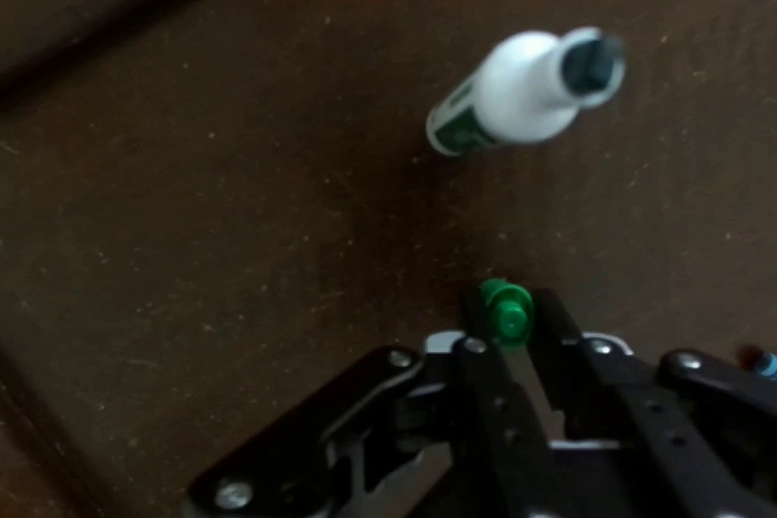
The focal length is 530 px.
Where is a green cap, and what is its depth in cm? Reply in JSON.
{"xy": [509, 301], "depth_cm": 16.0}
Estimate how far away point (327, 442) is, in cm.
9.3
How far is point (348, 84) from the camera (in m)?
0.169
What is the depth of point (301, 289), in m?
0.181
